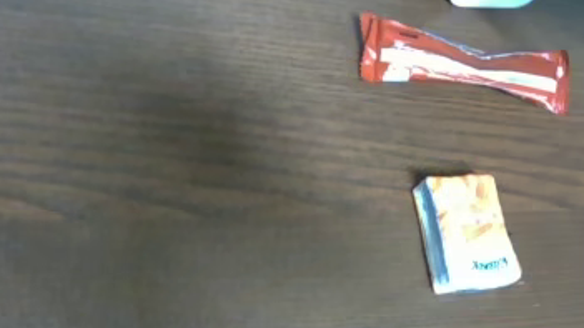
Q: depth of point (x=316, y=79)
Use cm. Format: JSON
A: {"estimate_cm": 39.0}
Q: i need the depth for point (x=310, y=293)
Use cm. Format: JSON
A: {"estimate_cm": 32.5}
Q: How far into the scene is point (x=173, y=159), counting from the camera in cm? Format: JSON
A: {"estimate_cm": 34.5}
Q: How far from the camera would you say point (x=54, y=57) is in cm? Format: JSON
A: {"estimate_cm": 35.9}
